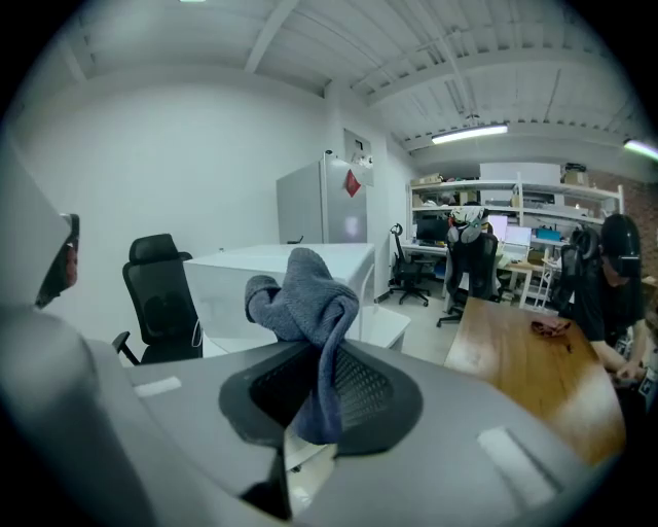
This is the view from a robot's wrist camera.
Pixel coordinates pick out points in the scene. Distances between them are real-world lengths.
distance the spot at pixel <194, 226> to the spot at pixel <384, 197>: 208.1 centimetres
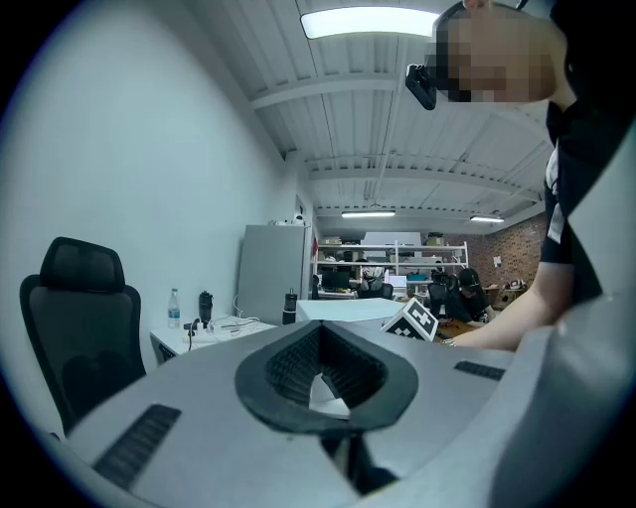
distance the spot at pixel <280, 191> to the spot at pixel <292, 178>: 25.5 centimetres
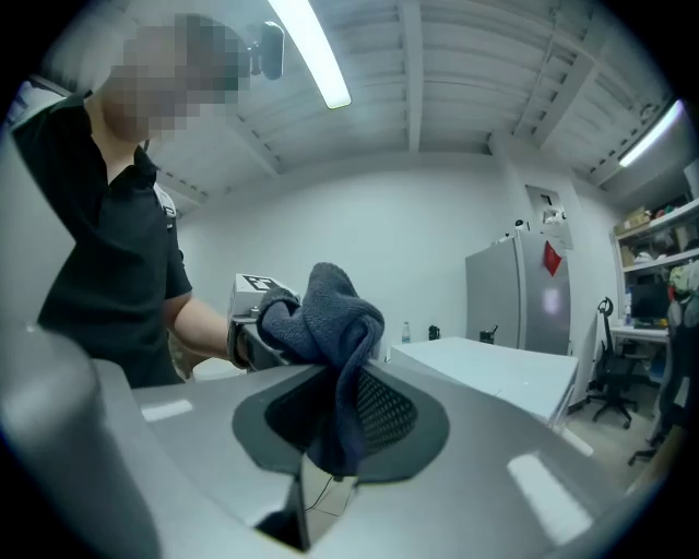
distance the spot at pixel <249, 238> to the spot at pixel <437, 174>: 223.8 centimetres
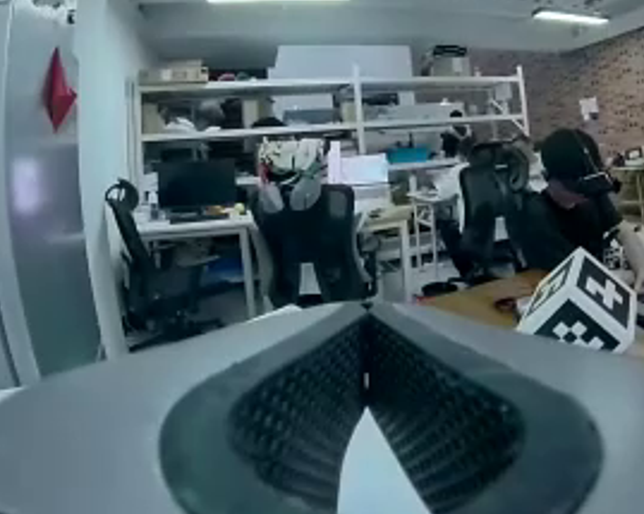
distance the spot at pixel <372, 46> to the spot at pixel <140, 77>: 245.5 centimetres
